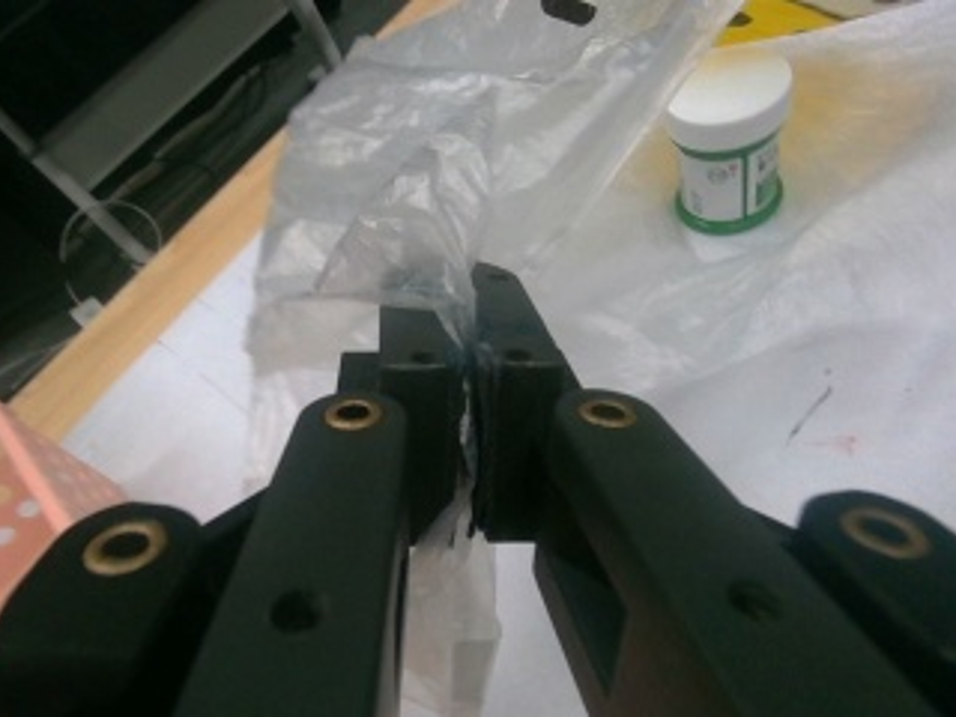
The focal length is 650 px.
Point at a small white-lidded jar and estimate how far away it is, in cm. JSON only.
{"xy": [733, 100], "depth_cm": 21.5}
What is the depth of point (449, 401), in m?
0.090
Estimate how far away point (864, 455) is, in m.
0.190
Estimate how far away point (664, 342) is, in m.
0.235
